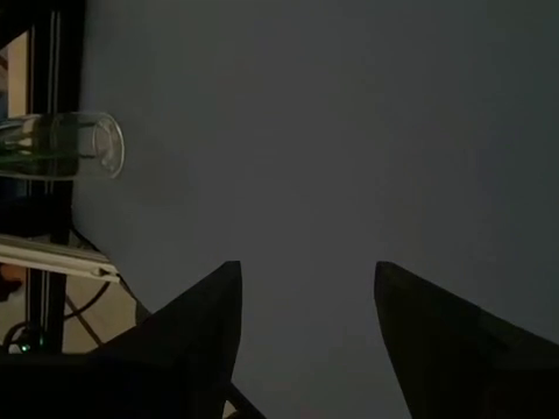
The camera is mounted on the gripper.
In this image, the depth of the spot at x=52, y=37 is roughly 13.3 inches.
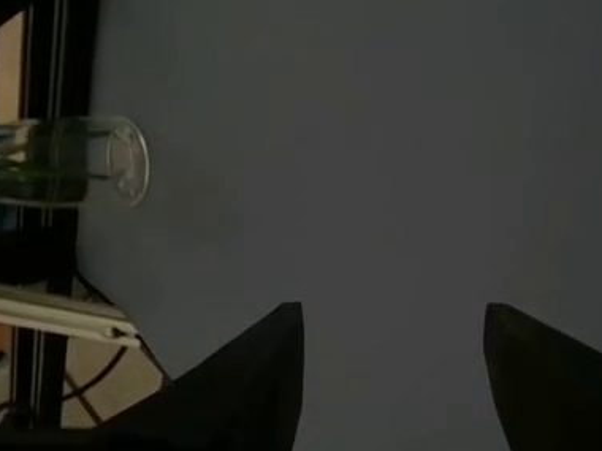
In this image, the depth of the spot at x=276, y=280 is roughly 10.5 inches.
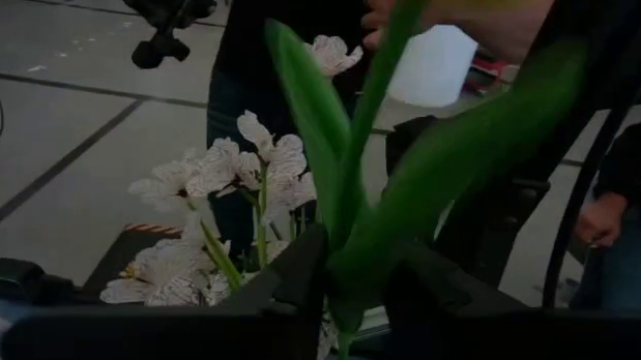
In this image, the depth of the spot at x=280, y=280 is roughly 2.6 inches.
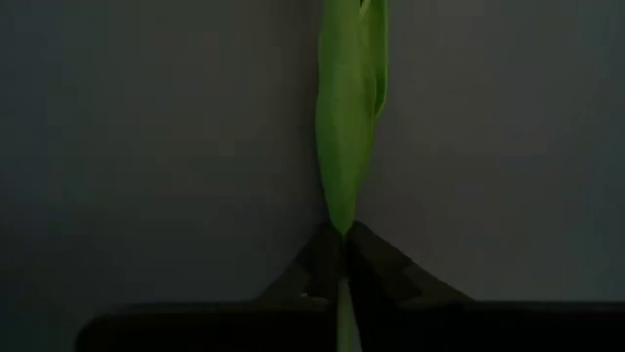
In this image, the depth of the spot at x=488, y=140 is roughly 4.8 inches.
